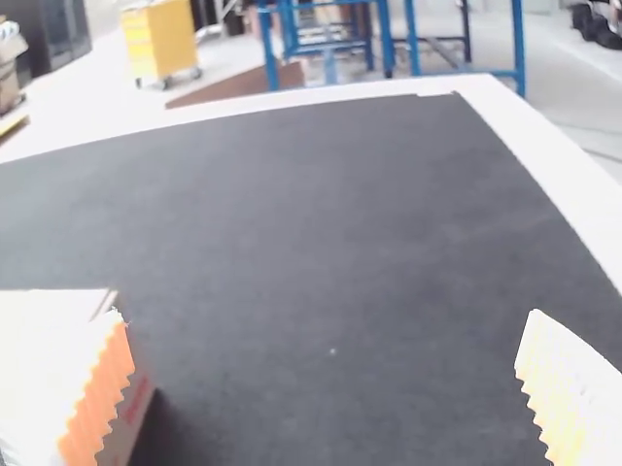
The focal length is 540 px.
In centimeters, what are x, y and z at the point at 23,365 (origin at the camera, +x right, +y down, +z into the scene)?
(-17.9, 7.4, 27.1)

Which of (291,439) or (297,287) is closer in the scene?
(291,439)

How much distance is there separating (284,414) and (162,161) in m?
0.557

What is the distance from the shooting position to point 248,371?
1.251 feet

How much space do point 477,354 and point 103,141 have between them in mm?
857

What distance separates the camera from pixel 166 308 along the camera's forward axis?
0.461 metres

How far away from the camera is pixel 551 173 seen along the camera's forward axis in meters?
0.611

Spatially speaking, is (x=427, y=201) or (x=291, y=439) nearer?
(x=291, y=439)

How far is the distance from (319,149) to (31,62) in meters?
7.651

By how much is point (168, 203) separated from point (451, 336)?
413 millimetres

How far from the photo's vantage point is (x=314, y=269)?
486mm

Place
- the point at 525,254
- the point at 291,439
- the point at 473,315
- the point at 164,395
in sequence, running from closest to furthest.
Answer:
the point at 291,439, the point at 164,395, the point at 473,315, the point at 525,254

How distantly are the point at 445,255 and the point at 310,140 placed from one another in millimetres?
367

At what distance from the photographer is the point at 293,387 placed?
0.362 meters

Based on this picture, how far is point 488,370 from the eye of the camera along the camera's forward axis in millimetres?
349

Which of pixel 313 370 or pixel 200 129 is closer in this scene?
pixel 313 370

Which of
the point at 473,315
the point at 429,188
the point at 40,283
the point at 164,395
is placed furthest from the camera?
the point at 429,188

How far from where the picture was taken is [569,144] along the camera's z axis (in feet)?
2.274

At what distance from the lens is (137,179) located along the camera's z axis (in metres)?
0.744

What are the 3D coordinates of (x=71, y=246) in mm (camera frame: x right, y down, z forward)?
(-301, 2, 590)

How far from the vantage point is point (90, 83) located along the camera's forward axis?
6020 millimetres

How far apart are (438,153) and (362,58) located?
4.775 m

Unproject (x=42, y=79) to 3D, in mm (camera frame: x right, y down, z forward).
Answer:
(-4331, -2605, 6948)
